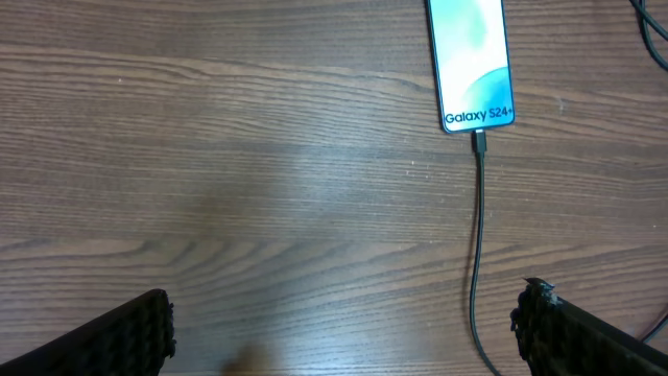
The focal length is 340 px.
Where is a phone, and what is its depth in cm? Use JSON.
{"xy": [467, 24], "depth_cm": 32.4}
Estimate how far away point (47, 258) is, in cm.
29.3
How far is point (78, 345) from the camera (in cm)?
6.0
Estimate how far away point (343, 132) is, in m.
0.321
